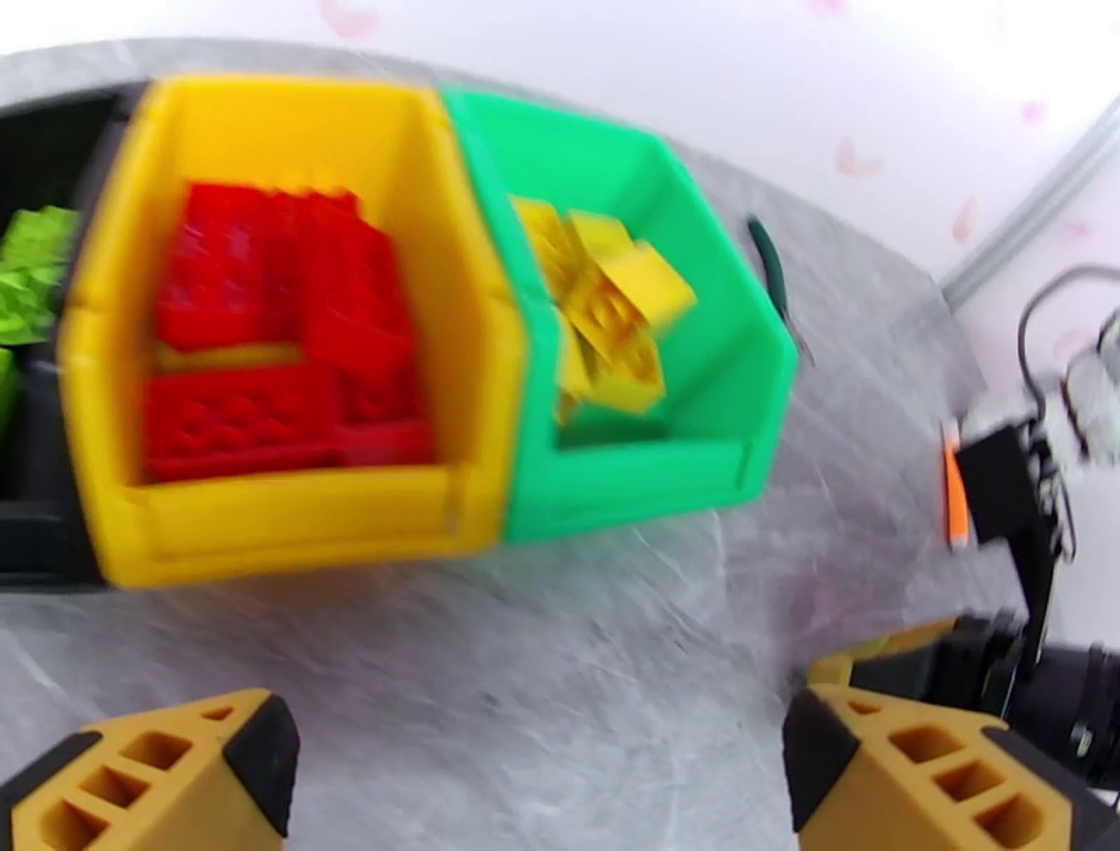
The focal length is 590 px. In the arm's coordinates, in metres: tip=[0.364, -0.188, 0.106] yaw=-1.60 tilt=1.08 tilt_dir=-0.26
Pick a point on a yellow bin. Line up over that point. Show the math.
Yellow bin: pixel (294, 524)
Where the gripper would land: (426, 741)
Offset right in the image ~ -0.050 m
Offset up in the image ~ 0.052 m
Image right, in the arm's axes = (cos(yaw), sin(yaw)) = (cos(-1.60), sin(-1.60)) = (-0.029, -1.000)
Image up, in the arm's axes = (-sin(yaw), cos(yaw)) = (1.000, -0.029)
Move = offset right * image right + offset up * image up = -0.050 * (-0.029, -1.000) + 0.052 * (1.000, -0.029) = (0.053, 0.048) m
New position = tip + move = (0.364, -0.188) + (0.053, 0.048) = (0.417, -0.140) m
Distance to move = sqrt(0.053**2 + 0.048**2) = 0.072 m
Lined up before moving (within 0.02 m)? 0.072 >= 0.02, so no
